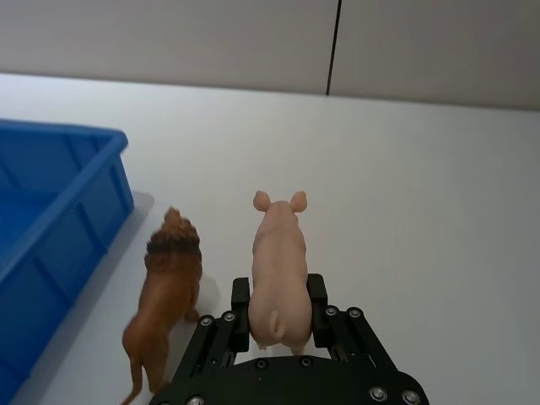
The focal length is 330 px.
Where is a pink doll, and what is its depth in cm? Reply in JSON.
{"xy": [278, 250], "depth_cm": 16.6}
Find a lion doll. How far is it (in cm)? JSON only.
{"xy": [169, 286], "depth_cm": 18.6}
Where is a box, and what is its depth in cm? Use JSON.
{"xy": [60, 140], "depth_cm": 27.1}
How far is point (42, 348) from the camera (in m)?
0.204
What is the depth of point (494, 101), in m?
0.476
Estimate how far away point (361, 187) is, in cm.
33.6
